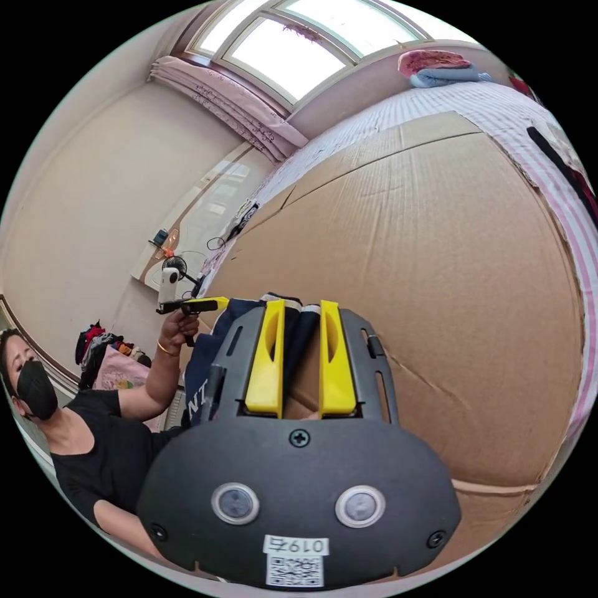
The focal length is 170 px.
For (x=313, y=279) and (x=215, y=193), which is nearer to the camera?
(x=313, y=279)

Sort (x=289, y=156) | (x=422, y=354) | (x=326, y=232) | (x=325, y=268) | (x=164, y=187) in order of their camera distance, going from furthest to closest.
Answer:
(x=289, y=156) > (x=164, y=187) > (x=326, y=232) > (x=325, y=268) > (x=422, y=354)

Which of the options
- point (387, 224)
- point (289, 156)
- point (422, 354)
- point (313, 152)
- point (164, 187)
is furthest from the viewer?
point (289, 156)

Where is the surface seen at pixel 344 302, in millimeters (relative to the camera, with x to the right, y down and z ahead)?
(58, -1, 226)

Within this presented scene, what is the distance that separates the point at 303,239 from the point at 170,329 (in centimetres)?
40.2

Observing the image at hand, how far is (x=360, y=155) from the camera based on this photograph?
0.412 m

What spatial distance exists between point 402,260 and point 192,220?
1.981 meters

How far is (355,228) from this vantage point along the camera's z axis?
27.7 centimetres

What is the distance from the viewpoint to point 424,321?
0.466 feet

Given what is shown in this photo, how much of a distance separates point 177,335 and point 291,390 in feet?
1.151

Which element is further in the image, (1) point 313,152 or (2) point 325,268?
(1) point 313,152

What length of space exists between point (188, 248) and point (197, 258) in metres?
0.138

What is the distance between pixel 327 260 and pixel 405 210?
15.1 centimetres

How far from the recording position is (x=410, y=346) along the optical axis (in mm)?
142

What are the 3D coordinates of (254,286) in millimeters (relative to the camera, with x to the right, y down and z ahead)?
(-126, -47, 466)

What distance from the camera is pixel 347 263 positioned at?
25.4cm

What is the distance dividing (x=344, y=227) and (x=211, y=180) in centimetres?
217.0

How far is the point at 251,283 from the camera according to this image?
49.2 cm

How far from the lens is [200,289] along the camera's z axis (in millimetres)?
1175

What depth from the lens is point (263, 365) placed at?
73 mm

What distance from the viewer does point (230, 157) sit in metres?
1.702

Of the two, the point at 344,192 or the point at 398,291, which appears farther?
the point at 344,192

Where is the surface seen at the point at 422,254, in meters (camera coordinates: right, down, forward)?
(0.142, -0.057, 0.170)
